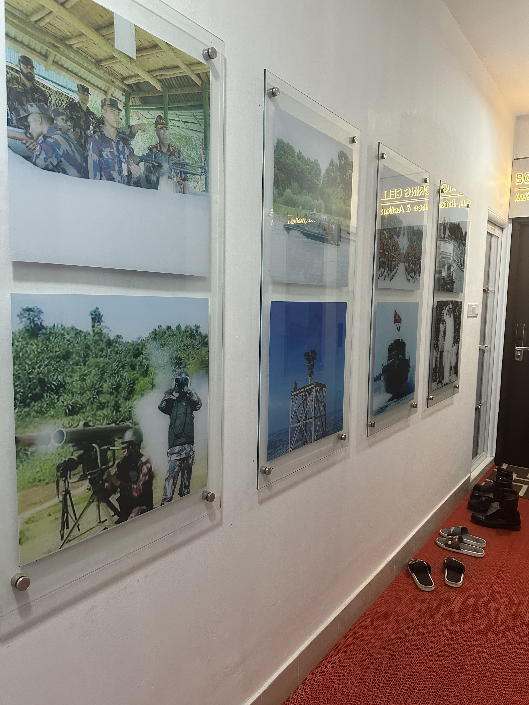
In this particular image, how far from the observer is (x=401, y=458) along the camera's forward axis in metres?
2.64

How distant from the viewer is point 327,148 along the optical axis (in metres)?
1.76

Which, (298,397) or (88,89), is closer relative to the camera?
(88,89)

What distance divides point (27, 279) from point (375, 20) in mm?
1859

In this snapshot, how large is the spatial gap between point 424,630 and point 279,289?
5.76 ft

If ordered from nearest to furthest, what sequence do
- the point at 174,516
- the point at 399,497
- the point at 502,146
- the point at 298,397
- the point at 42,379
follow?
the point at 42,379, the point at 174,516, the point at 298,397, the point at 399,497, the point at 502,146

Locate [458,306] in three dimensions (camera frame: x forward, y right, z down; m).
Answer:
(3.24, 1.27, -0.30)

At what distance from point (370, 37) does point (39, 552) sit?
7.02 feet

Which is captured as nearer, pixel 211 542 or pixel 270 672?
pixel 211 542

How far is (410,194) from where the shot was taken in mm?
2437

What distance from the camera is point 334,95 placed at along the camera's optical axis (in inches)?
71.3

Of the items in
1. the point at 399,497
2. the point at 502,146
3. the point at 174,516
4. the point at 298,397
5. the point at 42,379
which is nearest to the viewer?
the point at 42,379

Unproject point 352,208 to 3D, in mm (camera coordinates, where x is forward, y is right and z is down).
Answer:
(1947, 345, -566)

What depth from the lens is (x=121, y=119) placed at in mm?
1060

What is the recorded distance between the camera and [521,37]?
304cm

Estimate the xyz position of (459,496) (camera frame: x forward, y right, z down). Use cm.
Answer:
(374, 147, 109)

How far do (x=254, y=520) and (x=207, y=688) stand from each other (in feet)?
1.59

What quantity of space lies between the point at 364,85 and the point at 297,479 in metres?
1.58

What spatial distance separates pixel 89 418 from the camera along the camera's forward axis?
1045 mm

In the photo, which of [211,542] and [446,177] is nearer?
[211,542]

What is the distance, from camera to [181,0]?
1.20 m

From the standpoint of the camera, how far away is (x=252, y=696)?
5.42ft

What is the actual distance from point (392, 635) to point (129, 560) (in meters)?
1.56
